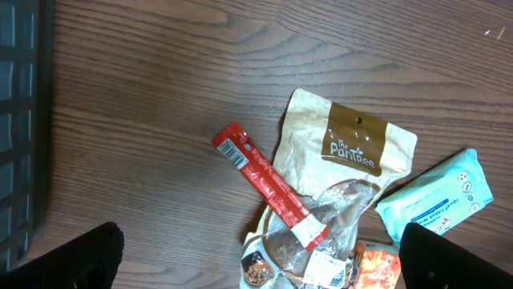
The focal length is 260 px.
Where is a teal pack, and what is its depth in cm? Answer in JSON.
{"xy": [447, 193], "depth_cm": 29.3}
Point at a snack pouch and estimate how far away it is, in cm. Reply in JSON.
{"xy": [345, 153], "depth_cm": 26.5}
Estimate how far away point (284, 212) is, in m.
0.271
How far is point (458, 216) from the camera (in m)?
0.299
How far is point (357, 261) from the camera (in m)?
0.300
